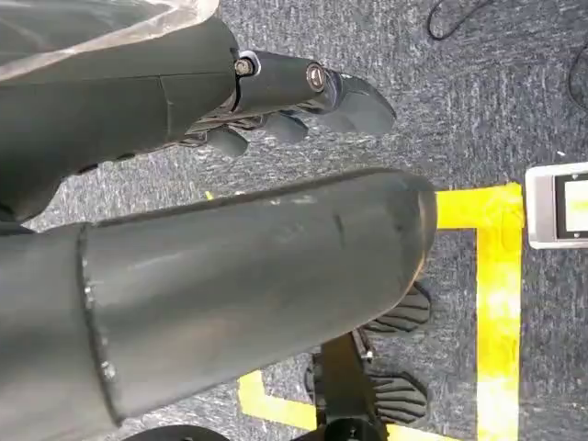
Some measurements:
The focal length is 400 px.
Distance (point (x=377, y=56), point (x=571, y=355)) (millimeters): 548
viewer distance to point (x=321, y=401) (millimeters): 412
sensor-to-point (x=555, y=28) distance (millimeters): 516
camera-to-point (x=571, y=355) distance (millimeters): 592
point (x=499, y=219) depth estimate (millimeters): 591
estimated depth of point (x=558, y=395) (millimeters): 612
